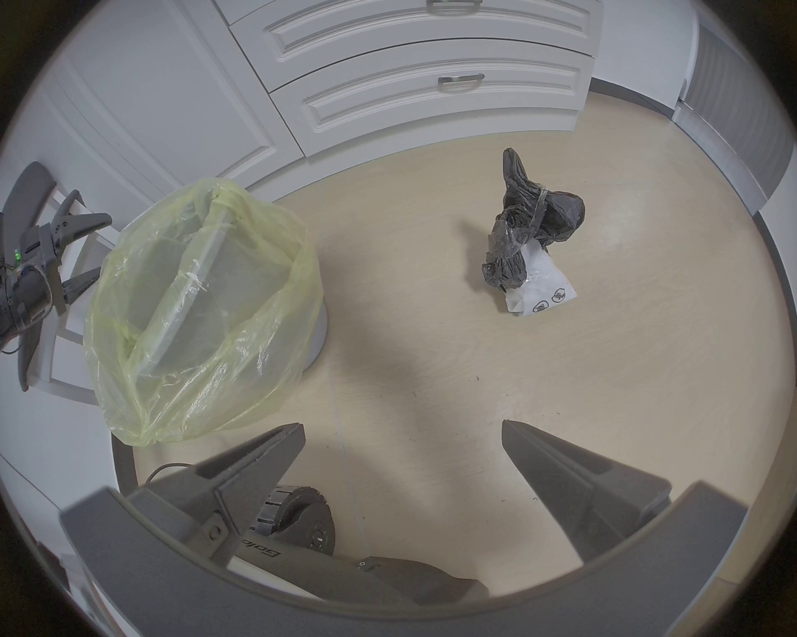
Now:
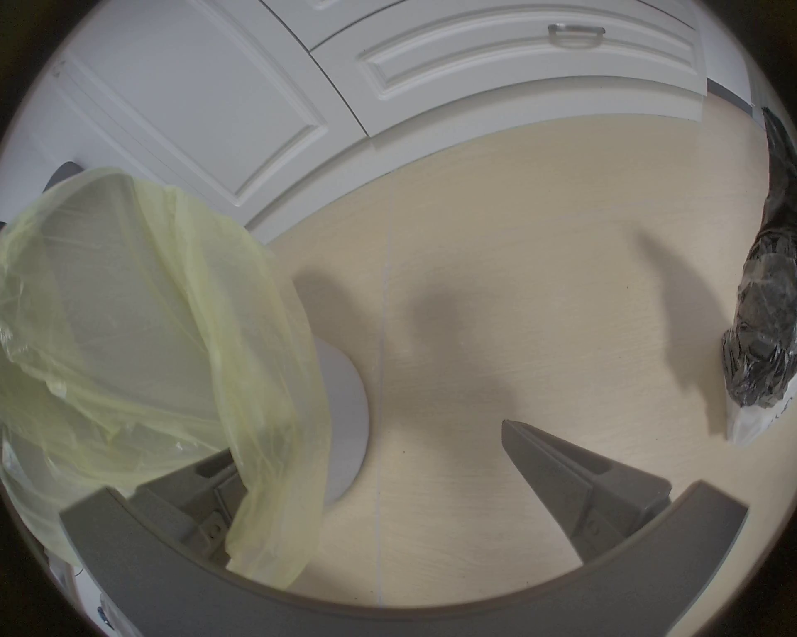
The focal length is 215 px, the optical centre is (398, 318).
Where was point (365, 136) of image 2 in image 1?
[303, 156]
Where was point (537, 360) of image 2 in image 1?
[398, 283]
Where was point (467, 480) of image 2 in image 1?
[372, 339]
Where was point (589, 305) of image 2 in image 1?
[424, 257]
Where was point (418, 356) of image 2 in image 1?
[343, 290]
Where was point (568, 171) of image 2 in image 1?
[431, 184]
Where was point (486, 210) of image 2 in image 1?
[379, 212]
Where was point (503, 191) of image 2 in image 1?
[390, 200]
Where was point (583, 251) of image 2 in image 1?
[425, 232]
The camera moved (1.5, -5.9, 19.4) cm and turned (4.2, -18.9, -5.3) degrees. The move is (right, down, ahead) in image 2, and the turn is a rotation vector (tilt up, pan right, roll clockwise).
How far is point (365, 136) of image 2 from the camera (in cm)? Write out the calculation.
In image 1: (303, 156)
Lens distortion: too large to triangulate
Depth by eye ≈ 30.8 cm
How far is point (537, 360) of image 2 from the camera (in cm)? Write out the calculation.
In image 1: (398, 283)
Lens distortion: too large to triangulate
Depth by eye ≈ 14.3 cm
